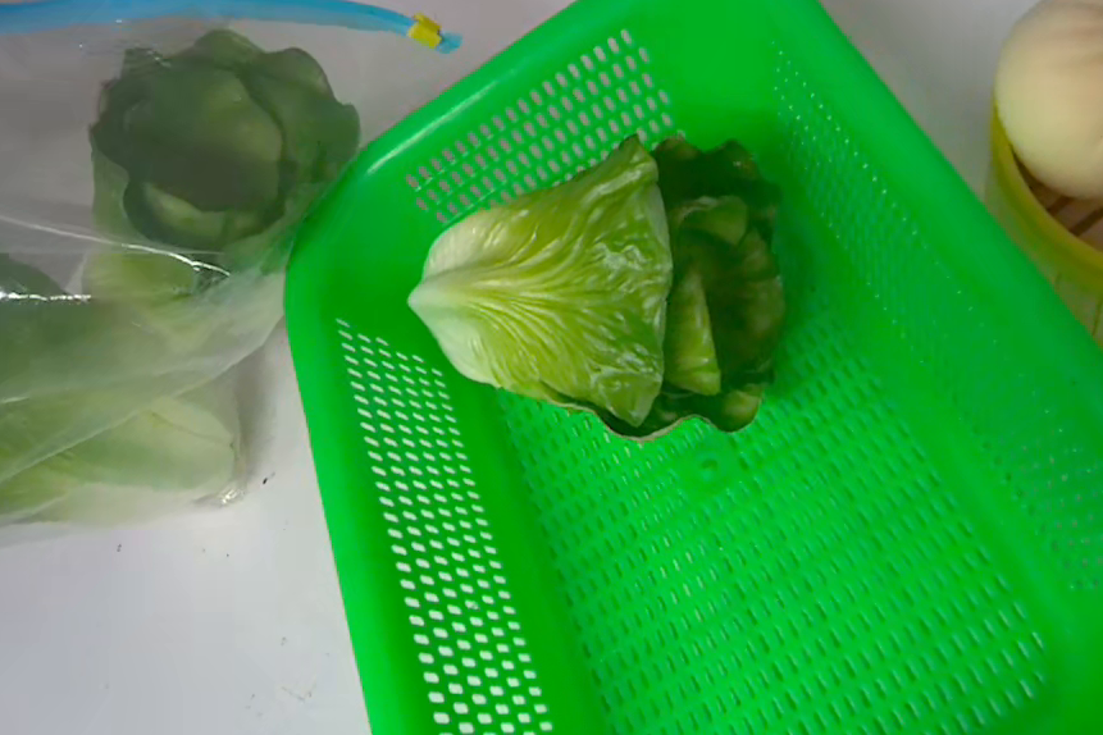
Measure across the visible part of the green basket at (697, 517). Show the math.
True size ≈ 26.7 cm
Edges: (363, 692), (1074, 321)
Size in pixels = sqrt((1074 - 363)^2 + (692 - 321)^2) = 802 px
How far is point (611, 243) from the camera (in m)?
0.32
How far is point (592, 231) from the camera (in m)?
0.33
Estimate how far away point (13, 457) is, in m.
0.41
